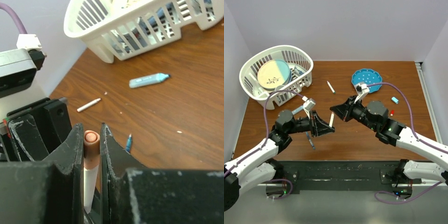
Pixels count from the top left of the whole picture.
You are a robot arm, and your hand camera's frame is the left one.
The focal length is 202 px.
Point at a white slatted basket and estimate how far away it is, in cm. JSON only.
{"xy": [145, 14], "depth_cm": 42.5}
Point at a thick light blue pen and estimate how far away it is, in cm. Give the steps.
Location: (148, 80)
Edge pixels: (128, 85), (170, 75)
Apparent span = sqrt((170 - 128)^2 + (85 - 75)^2) = 43 px
Real span ≈ 10.1 cm
Depth = focal length * real span / apparent span = 202 * 10.1 / 43 = 47.4 cm
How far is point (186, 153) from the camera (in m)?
0.37
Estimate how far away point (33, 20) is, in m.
0.62
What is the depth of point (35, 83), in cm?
21.0
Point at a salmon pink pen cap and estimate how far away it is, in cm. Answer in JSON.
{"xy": [91, 141], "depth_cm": 13.0}
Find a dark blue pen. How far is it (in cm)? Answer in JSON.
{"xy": [129, 143], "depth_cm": 44.5}
